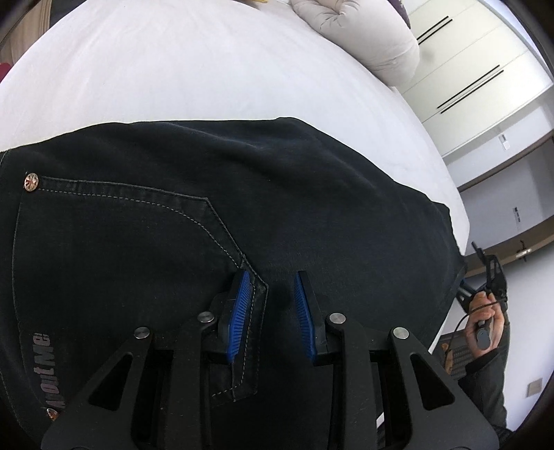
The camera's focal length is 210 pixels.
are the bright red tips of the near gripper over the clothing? the tips over the clothing are actually blue, not red.
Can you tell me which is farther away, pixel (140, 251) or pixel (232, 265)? pixel (232, 265)
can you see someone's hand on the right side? yes, holding a dark device
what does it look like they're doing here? folding or straightening out a garment
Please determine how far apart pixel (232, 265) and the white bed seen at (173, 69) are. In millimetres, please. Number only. 221
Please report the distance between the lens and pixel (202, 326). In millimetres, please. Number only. 69
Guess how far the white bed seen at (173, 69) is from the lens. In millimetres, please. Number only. 170
